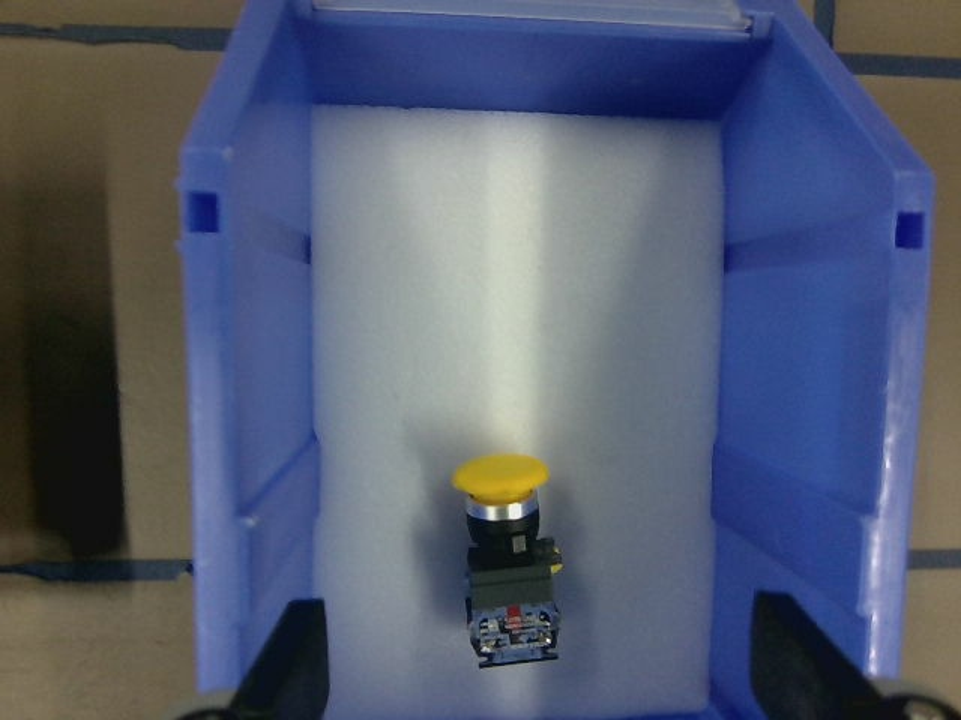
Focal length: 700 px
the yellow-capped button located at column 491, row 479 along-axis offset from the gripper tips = 4.8 in.
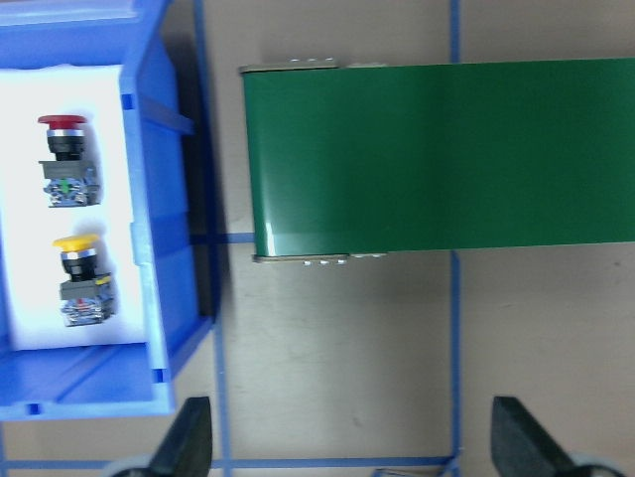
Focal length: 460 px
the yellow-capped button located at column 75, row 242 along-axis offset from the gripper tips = 9.6 in.
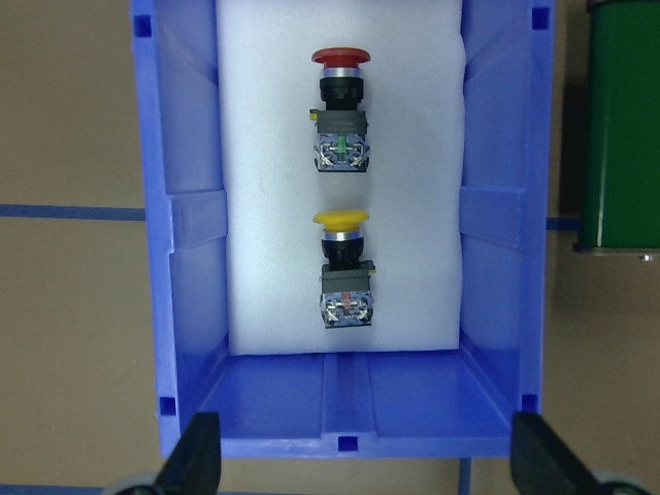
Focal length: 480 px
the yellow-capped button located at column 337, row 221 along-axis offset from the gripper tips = 6.6 in.
